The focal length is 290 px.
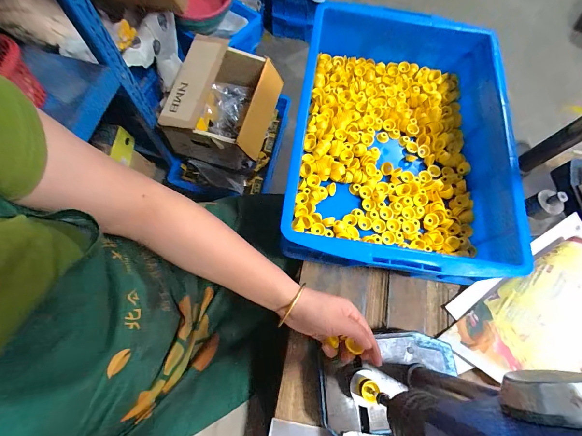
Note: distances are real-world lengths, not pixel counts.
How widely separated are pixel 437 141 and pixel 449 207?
0.448 feet

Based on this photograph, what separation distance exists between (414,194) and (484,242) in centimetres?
13.7

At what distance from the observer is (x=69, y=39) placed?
77.3 cm

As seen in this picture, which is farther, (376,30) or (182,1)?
(182,1)

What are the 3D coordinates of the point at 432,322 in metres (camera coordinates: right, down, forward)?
(0.235, 0.173, 0.481)

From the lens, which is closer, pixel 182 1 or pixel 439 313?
pixel 439 313

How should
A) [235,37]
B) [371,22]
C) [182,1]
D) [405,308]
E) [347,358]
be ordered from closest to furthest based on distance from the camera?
[347,358]
[405,308]
[371,22]
[182,1]
[235,37]

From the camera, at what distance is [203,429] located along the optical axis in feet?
1.440

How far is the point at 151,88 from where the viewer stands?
0.871 metres

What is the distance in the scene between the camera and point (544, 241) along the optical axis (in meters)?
0.490

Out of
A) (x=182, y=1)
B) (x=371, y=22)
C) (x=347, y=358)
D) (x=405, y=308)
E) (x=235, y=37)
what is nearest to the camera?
(x=347, y=358)

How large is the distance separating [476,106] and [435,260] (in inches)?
14.22

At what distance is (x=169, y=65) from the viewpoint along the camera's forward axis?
0.870 m

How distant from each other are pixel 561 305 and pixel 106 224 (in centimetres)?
63.7

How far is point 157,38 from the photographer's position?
0.830 meters

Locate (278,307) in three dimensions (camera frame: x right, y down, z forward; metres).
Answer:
(-0.015, 0.109, 0.354)

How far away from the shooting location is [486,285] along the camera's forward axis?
48.4cm

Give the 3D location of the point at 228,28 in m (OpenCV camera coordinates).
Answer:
(-0.206, -0.627, 0.960)

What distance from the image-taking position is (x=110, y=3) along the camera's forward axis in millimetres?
802

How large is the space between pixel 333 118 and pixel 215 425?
57.0 cm

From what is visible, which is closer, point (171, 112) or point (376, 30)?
point (376, 30)

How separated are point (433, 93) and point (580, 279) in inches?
16.52

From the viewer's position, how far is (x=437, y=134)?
1.891 feet
